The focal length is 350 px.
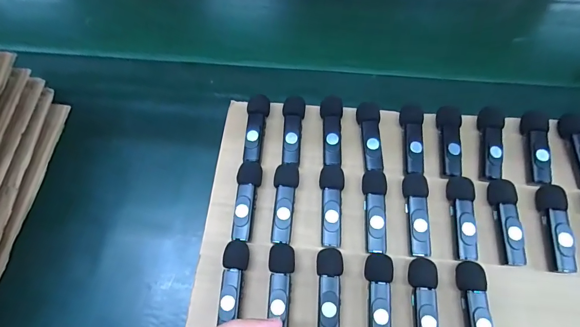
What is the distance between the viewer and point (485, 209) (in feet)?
0.904

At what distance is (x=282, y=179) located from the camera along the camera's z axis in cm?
28.4

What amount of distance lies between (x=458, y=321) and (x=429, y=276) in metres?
0.036

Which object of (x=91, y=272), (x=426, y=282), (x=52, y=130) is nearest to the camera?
(x=426, y=282)

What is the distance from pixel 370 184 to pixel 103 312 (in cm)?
24.8

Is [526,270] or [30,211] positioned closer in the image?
[526,270]

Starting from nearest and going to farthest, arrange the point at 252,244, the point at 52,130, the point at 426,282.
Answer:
the point at 426,282 < the point at 252,244 < the point at 52,130

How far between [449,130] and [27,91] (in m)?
0.370

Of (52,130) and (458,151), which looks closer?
(458,151)

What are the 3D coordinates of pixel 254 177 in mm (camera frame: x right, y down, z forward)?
(-29, 11, 286)

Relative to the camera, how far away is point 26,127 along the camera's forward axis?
31.4 cm

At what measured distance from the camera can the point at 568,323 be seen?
0.245 metres

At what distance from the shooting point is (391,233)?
0.912 feet

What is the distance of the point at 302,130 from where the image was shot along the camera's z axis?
1.006 feet

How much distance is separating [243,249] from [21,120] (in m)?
0.231

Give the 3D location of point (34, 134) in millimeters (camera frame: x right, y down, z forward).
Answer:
(-235, -27, 321)

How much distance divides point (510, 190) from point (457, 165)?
4.2 cm

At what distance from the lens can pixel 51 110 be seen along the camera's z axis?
340mm

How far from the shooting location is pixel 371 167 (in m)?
0.287

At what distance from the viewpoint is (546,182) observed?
0.277m

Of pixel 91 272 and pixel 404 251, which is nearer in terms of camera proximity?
pixel 404 251

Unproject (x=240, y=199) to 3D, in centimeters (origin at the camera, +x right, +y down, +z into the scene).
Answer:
(-3.9, 2.9, 27.7)

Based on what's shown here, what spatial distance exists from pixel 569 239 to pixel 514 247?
38mm
